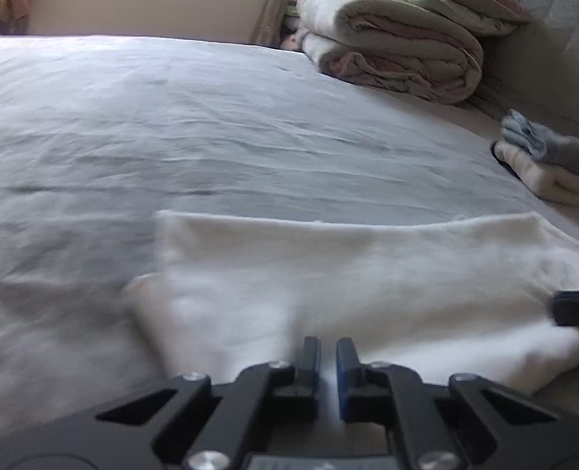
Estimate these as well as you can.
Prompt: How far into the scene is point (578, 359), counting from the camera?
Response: 18.4 cm

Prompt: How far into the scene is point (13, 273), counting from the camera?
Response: 18.0 cm

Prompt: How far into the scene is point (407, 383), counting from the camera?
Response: 9.5 cm

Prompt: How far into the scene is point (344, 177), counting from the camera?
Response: 39.4 cm

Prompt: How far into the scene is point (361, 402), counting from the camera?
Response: 9.9 cm

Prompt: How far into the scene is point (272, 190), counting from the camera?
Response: 33.3 cm

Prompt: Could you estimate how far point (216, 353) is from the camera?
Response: 15.1 cm

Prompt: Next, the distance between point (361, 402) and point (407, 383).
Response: 1.4 cm

